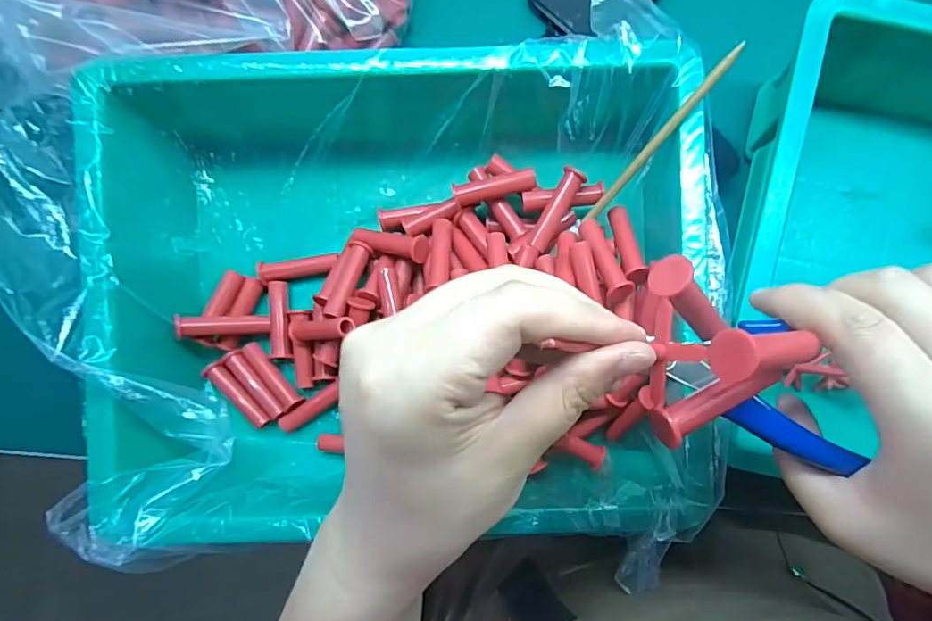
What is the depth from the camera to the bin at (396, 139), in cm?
31.3
